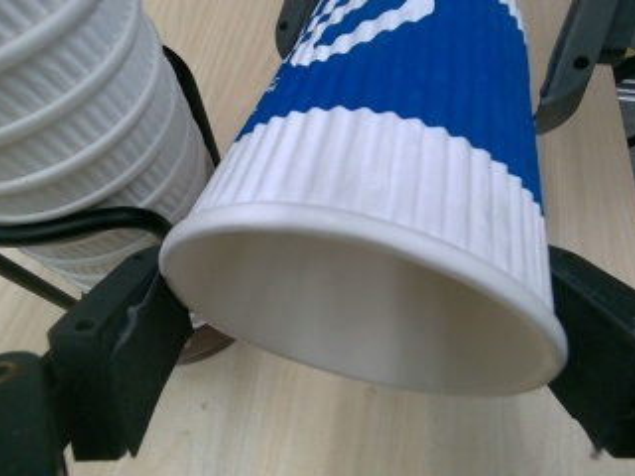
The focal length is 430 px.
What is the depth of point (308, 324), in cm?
10.5
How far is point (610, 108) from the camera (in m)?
0.310
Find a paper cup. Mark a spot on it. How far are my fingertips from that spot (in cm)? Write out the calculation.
Where the fingertips would meet: at (342, 266), depth ≈ 11.4 cm
Paper cup: at (380, 203), depth ≈ 4.9 cm
Ahead = object depth - fingertip depth = 4.9 - 11.4 = -6.5 cm
Right of the fingertips ≈ -0.1 cm
Down from the fingertips ≈ -1.1 cm
Total distance = sqrt(ahead^2 + right^2 + down^2) = sqrt((-6.5)^2 + (-0.1)^2 + (-1.1)^2) = 6.6 cm
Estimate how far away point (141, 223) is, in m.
0.129
